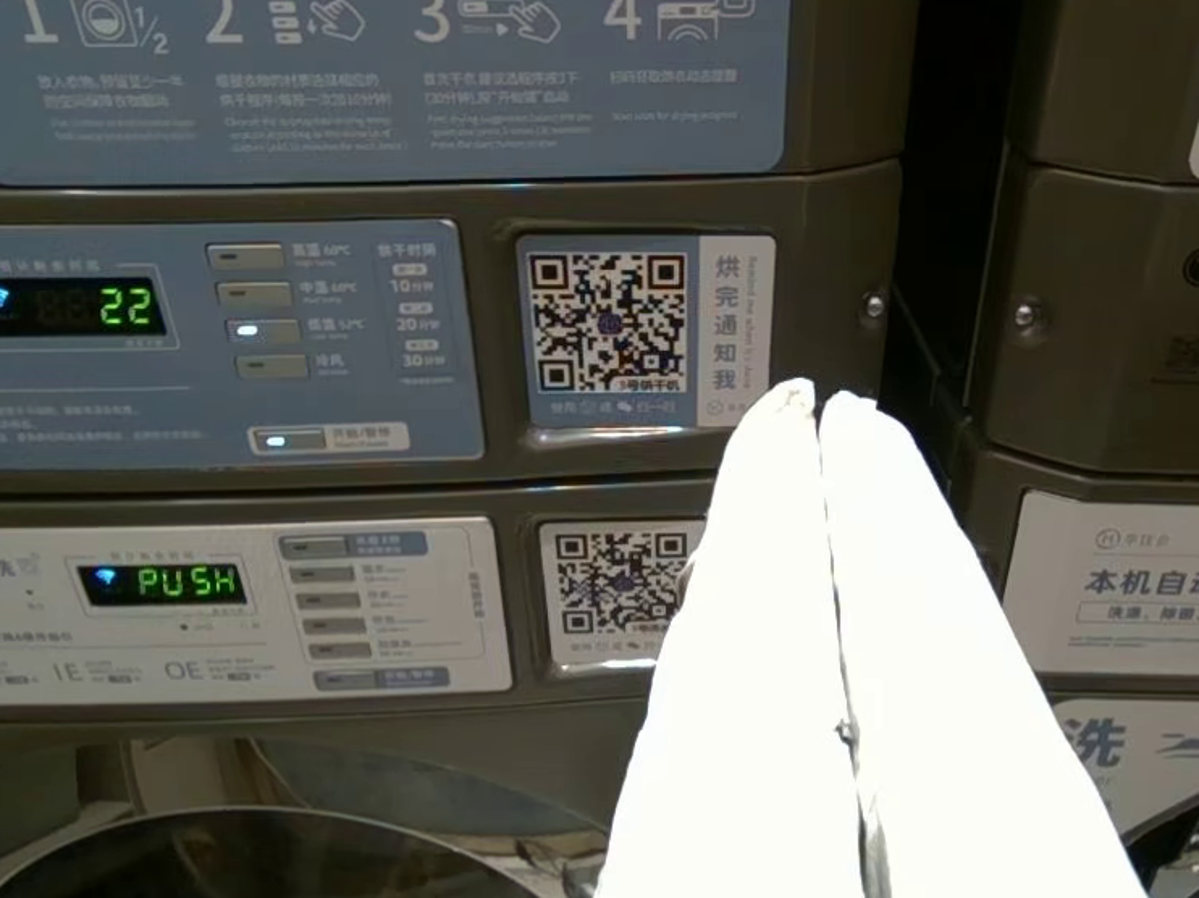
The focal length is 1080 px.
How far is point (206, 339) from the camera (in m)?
0.413
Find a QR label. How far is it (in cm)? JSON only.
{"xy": [614, 562], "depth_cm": 49.7}
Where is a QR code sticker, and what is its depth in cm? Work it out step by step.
Pixel: (608, 293)
Edge pixels: (534, 323), (689, 323)
Apparent size = 689 - 534 = 155 px
True size ≈ 6.2 cm
Depth = focal length × true size / apparent size = 1080 × 6.2 / 155 = 43.2 cm
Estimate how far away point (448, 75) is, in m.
0.367
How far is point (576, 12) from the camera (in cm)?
36.0
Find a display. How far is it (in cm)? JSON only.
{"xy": [97, 304], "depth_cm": 40.4}
